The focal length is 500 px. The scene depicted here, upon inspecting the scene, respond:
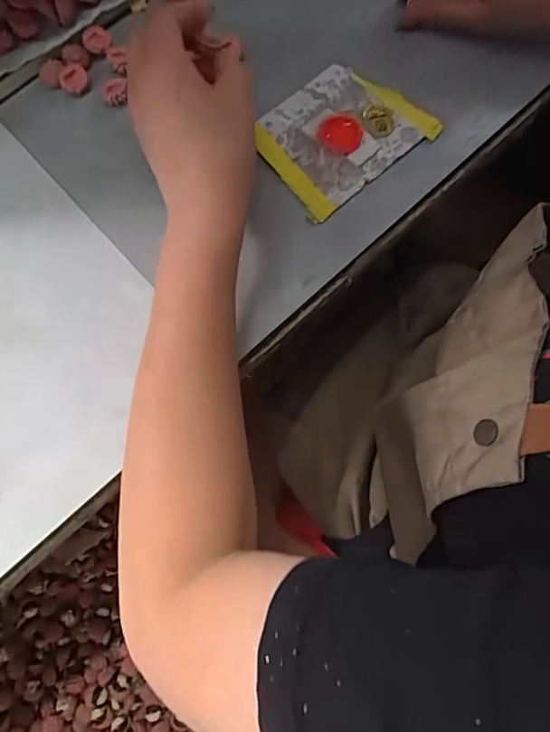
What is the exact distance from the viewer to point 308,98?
36.5 cm

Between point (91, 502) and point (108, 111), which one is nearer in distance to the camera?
point (91, 502)

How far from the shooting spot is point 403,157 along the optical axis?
356mm

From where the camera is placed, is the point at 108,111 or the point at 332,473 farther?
the point at 332,473

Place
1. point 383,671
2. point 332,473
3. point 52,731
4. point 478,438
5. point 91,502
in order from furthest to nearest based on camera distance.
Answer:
point 52,731 > point 332,473 > point 91,502 > point 478,438 > point 383,671

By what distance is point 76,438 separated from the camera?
1.036 feet

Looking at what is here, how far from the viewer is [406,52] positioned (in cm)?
36.6

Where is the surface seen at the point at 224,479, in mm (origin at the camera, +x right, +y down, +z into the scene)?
(-23, 52, 232)

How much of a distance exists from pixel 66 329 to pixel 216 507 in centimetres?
17.9

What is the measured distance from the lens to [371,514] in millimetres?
415

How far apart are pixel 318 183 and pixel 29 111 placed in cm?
21.5

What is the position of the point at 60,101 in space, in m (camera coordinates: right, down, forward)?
(-0.156, -0.192, 0.365)

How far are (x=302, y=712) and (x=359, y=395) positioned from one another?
28.5 cm

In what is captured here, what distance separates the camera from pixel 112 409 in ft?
1.04

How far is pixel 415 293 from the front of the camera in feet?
1.43

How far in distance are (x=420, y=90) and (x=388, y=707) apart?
14.96 inches

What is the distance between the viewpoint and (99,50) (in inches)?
14.63

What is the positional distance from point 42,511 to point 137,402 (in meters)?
0.12

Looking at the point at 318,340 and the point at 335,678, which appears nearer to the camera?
the point at 335,678

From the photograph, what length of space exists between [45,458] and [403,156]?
31.4 cm

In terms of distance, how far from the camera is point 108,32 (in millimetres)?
370

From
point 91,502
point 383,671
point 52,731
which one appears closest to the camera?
point 383,671

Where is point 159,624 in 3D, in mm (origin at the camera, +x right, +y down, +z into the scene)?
(-48, 107, 208)
